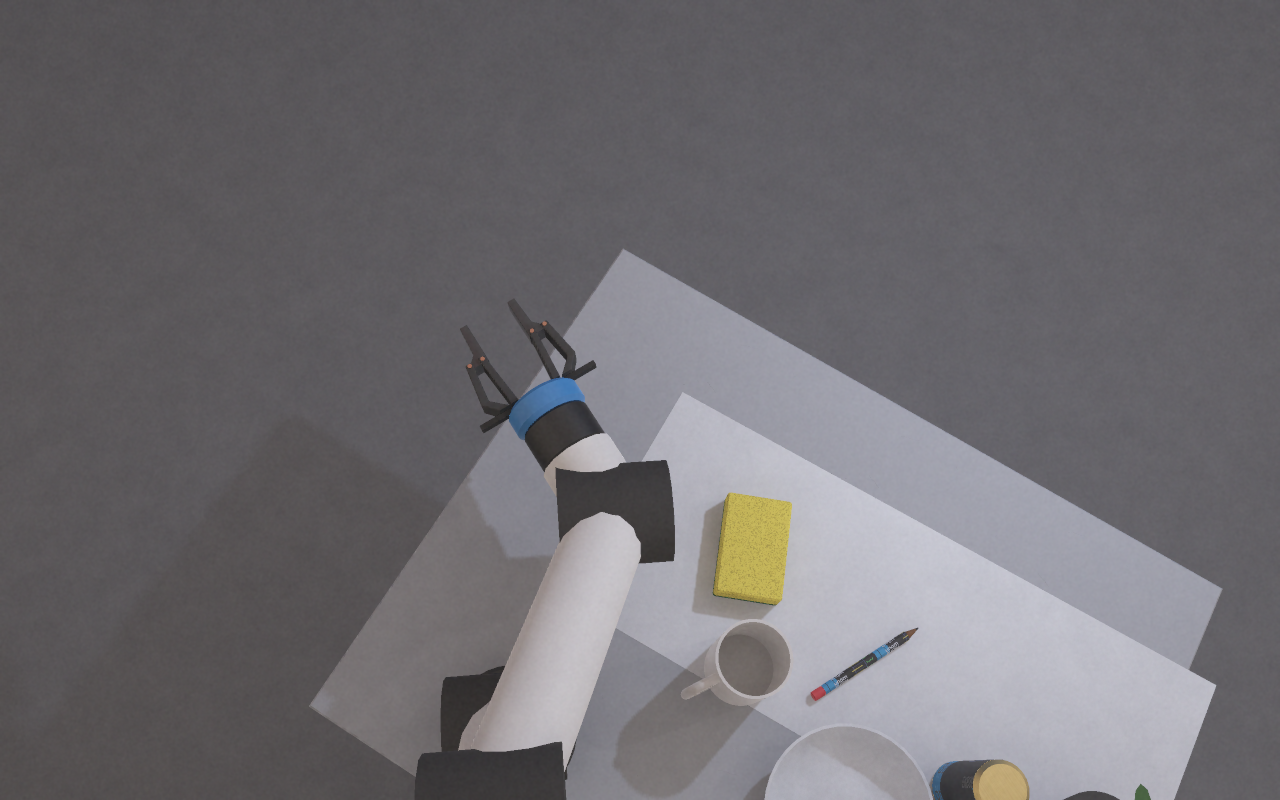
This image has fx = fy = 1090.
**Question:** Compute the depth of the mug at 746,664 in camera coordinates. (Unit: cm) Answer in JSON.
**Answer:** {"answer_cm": 115.9}

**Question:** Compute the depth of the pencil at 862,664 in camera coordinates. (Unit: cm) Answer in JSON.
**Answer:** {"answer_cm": 116.0}

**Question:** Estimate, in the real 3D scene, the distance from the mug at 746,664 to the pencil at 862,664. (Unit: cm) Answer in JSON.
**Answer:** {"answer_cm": 12.3}

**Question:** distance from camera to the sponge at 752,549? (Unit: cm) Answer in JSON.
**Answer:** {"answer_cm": 117.2}

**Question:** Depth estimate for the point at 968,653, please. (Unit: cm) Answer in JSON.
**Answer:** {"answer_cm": 117.9}

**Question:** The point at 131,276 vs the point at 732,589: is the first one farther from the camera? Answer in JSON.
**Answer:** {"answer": true}

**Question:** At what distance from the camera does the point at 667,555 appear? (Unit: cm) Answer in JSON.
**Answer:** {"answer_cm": 104.0}

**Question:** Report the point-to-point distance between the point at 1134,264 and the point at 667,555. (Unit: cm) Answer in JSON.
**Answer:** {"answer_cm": 146.0}

